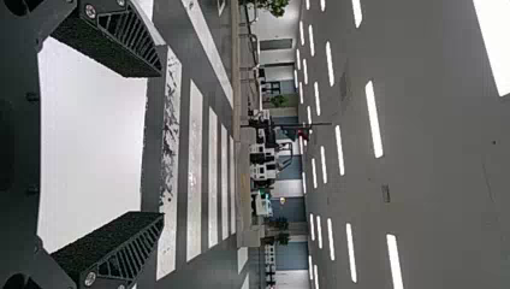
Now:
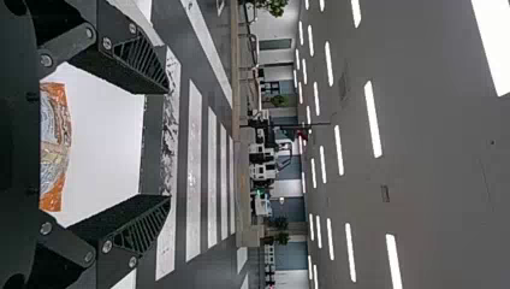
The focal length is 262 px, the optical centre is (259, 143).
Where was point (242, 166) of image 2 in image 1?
[242, 166]
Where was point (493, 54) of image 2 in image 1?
[495, 54]
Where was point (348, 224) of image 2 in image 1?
[348, 224]
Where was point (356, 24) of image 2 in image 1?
[357, 24]
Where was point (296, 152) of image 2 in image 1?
[297, 152]
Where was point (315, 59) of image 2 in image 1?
[316, 59]
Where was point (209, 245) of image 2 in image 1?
[210, 244]
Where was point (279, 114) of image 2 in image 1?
[280, 115]
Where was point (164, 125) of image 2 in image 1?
[165, 125]
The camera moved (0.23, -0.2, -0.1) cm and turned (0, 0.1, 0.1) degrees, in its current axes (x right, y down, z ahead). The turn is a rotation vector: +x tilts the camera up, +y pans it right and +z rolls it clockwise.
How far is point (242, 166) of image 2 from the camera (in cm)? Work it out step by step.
Same point in image 1: (242, 166)
Lens distortion: small
Without the rotation = (242, 166) rotated by (0, -0.1, -0.1) degrees = (242, 166)
Disparity in x = 242 - 242 = 0 px, too small to triangulate
Depth ~ 749.7 cm
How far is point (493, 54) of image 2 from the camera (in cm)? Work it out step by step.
Same point in image 1: (495, 54)
Lens distortion: small
Without the rotation = (495, 54) rotated by (0, -0.1, -0.1) degrees = (494, 54)
Disparity in x = 494 - 493 = 1 px, too small to triangulate
Depth ~ 184.6 cm
